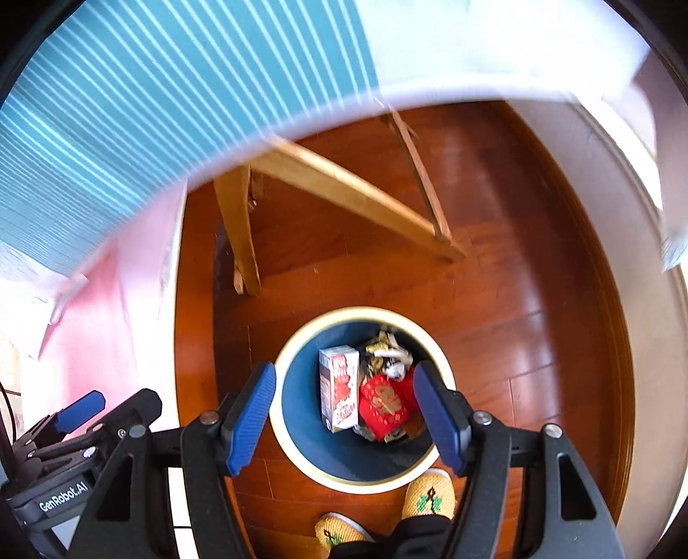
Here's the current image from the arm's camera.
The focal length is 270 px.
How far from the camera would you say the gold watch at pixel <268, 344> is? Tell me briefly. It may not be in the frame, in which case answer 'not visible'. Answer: not visible
Give the pixel coordinates of a carton. It may not be in the frame, in which case answer 'not visible'. Answer: <339, 387>
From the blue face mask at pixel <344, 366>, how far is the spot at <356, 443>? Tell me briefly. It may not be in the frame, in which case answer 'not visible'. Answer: not visible
Locate the red packet with one point. It may not be in the frame, in which case answer 'not visible'. Answer: <384, 406>
the spot at <264, 159> further than 100 millimeters from cam Answer: yep
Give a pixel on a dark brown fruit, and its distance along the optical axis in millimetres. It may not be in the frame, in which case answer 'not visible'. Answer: not visible
